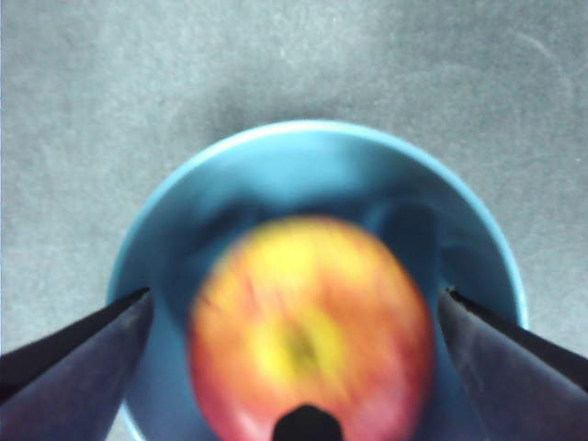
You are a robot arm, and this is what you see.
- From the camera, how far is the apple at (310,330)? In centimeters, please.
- Approximately 10.8 cm.
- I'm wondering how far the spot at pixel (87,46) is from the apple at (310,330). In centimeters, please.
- It's about 15.9 cm.
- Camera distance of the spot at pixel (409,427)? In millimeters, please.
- I'd estimate 110 mm.
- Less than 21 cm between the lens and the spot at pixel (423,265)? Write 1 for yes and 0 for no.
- 1
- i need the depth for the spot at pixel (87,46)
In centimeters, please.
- It's roughly 18.1 cm from the lens.
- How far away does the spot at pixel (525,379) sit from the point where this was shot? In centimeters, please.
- The depth is 7.7 cm.
